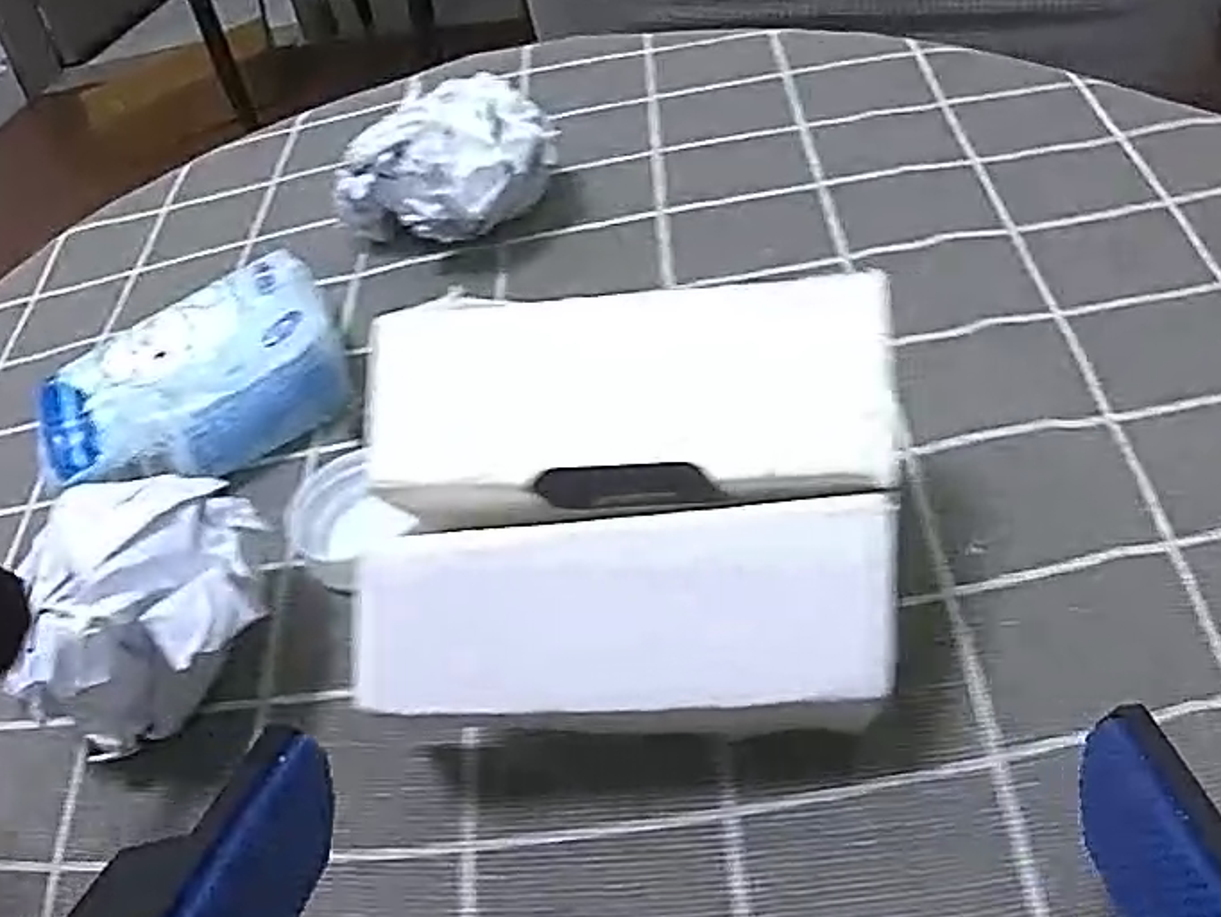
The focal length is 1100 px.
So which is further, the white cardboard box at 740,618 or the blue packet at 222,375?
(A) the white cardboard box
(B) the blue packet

B

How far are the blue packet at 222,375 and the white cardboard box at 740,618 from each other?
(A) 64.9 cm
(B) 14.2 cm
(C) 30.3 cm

B

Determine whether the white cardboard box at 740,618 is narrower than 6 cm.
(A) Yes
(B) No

A

